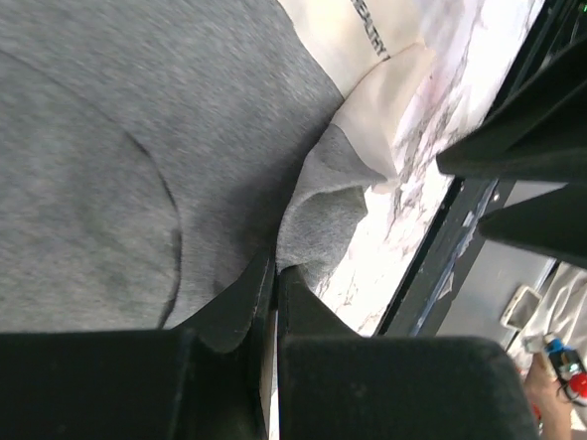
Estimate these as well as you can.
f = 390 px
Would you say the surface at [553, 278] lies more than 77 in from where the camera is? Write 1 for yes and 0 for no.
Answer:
0
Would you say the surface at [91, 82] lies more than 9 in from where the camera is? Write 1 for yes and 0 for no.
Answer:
0
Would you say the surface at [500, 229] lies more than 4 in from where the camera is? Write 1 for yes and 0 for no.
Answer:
1
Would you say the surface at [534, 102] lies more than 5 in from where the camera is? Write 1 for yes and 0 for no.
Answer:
1
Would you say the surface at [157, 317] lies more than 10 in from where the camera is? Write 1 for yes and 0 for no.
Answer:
0
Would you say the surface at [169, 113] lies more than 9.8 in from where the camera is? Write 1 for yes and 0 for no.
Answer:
0
